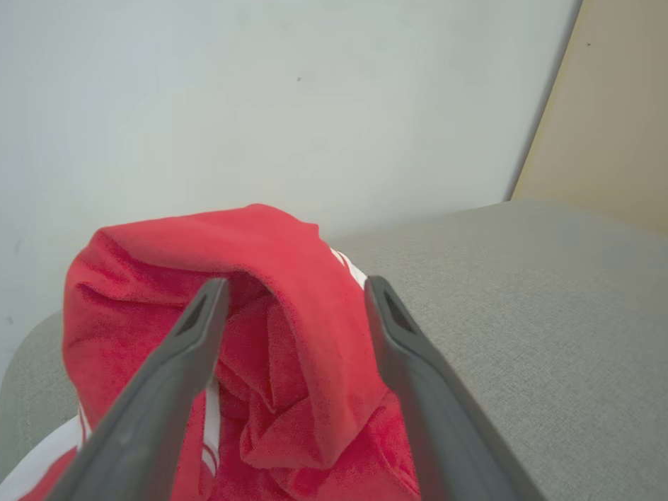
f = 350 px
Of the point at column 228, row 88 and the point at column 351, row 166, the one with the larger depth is the point at column 351, row 166.
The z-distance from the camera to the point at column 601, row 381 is 26.3 centimeters.
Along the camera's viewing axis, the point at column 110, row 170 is 40.1 centimeters out.
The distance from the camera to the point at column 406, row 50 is 57.8 centimeters.
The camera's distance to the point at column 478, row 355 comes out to 26.8 centimeters.
